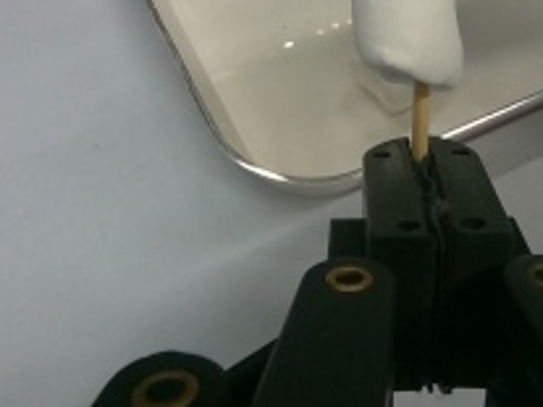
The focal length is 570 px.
- Given pixel (373, 250) and pixel (342, 206), return the one farther from the camera.
[A] pixel (342, 206)
[B] pixel (373, 250)
- A
- Pixel (166, 129) — depth?
[A] 122 mm
[B] 182 mm
- B
- Guess how far pixel (541, 311) is from the lens.
[A] 62 mm
[B] 105 mm
- A
- For the log: distance between pixel (72, 101) and pixel (541, 177)?
[A] 149 mm
[B] 589 mm
[C] 296 mm
- A
- If I'm looking through this camera, how far away is pixel (72, 101)?
[A] 192 mm
[B] 361 mm
- A
- How far from the camera would you say pixel (541, 177) is?
[A] 160 mm
[B] 256 mm
[C] 411 mm
[D] 100 mm
- A
- depth from camera for pixel (528, 72)
[A] 178 mm
[B] 95 mm
- A
